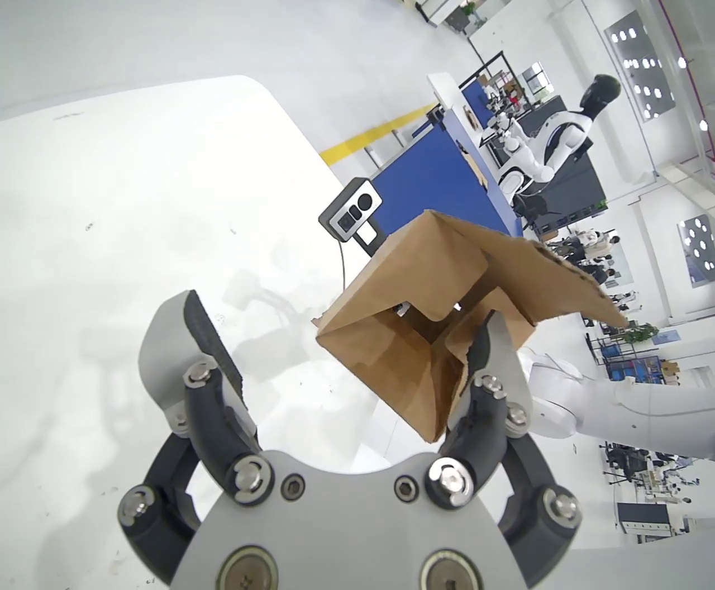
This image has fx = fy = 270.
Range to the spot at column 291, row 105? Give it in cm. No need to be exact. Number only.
169
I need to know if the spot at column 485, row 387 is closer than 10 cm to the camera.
yes
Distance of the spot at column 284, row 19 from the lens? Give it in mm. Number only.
1945
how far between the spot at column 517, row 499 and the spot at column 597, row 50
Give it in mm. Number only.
7581
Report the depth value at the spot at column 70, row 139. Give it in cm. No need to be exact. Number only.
28
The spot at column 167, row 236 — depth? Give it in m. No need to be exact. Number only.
0.32
